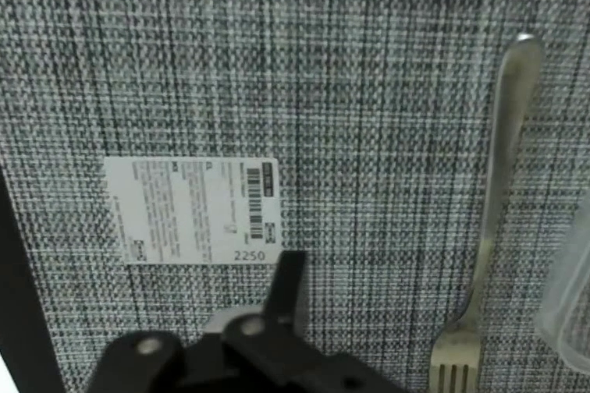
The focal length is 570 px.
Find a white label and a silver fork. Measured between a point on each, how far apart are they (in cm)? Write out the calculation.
White label: at (193, 211), depth ~ 21.1 cm
Silver fork: at (495, 167), depth ~ 20.4 cm
Gap in the image plane ~ 11.1 cm
Depth gap = 21.1 - 20.4 = 0.7 cm
Distance = sqrt(gap in the image plane**2 + depth gap**2) = sqrt(11.1**2 + 0.7**2) = 11.1 cm
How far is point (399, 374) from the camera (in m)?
0.257
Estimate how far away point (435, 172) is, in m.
0.209
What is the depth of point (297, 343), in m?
0.109
